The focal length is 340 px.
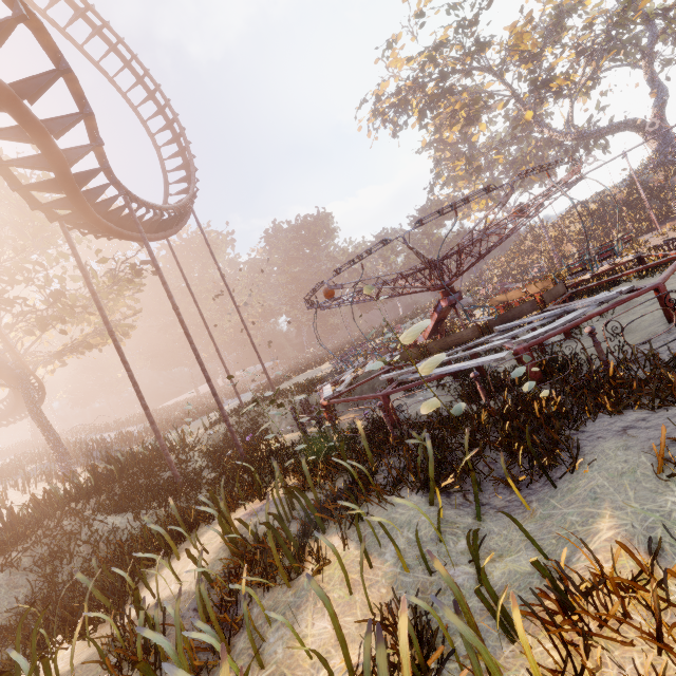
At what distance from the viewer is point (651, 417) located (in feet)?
13.9

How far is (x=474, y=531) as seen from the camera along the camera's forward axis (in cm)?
310

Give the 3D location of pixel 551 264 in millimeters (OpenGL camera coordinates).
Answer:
(21417, 7350, -33844)

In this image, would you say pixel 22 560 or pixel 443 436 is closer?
pixel 443 436

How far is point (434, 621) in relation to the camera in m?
3.06

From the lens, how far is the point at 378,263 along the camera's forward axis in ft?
253

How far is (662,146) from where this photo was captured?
32438mm

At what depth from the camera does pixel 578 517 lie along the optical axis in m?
3.35

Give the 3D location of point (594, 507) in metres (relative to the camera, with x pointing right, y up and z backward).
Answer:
(2.53, -1.67, -3.34)

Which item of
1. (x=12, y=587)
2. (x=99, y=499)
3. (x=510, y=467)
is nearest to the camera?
(x=510, y=467)

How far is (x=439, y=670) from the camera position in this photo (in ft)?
8.15

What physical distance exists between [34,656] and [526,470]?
7058 mm

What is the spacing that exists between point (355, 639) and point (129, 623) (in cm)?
338

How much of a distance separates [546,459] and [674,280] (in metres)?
9.14

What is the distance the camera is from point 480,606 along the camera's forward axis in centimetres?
301

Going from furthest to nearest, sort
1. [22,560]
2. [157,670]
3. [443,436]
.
[22,560], [443,436], [157,670]

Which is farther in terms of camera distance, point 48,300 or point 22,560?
point 48,300

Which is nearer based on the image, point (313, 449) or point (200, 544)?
point (200, 544)

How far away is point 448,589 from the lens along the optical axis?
3.33 metres

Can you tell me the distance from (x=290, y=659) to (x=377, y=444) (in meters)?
4.32

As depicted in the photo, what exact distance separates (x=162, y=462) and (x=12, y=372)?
44.9ft

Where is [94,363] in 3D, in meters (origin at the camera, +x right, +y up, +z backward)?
(-41.01, -4.36, -56.94)

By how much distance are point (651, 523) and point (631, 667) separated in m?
1.25
